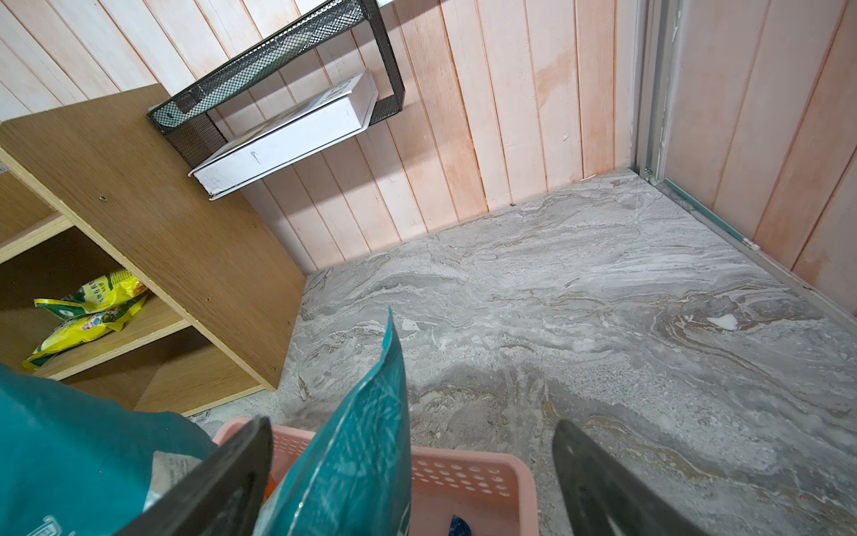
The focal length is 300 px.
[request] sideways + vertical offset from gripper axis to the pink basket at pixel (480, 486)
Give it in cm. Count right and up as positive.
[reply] 5.8, -18.6
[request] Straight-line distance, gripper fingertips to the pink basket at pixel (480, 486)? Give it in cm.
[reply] 21.4
